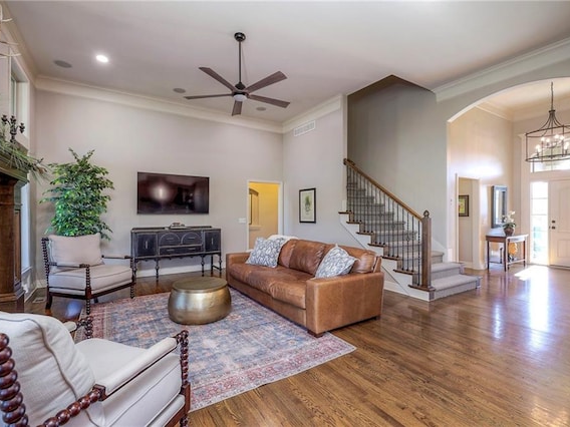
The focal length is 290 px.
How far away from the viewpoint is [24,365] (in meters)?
0.88

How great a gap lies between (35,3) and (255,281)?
4.09 metres

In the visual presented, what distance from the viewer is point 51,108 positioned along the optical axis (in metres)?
4.91

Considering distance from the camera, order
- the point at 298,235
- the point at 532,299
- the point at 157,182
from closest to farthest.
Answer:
the point at 532,299 < the point at 157,182 < the point at 298,235

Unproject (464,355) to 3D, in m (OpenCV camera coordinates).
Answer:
(1.64, 1.30, 2.76)

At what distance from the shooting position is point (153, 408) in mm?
1374

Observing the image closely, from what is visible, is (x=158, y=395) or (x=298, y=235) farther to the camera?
(x=298, y=235)

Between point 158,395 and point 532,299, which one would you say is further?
point 532,299

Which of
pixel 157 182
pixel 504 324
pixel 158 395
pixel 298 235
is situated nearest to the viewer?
pixel 158 395

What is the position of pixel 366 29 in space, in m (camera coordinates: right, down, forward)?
(1.01, -2.30, 3.70)

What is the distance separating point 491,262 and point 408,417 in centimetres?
693

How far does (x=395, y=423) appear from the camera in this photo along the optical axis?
6.15ft

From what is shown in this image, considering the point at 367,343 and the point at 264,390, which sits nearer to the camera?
the point at 264,390

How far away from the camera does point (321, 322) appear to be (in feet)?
10.1

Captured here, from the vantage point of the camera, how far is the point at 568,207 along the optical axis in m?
7.08

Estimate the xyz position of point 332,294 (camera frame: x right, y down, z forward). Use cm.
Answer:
(50, 85, 313)

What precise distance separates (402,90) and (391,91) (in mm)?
256

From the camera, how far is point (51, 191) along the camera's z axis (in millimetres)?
4889

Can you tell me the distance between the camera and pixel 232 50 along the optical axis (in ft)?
13.5

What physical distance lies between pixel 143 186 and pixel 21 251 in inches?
83.8

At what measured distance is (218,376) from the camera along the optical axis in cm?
234

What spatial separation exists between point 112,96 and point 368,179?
16.7 ft

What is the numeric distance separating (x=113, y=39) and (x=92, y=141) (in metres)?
2.16
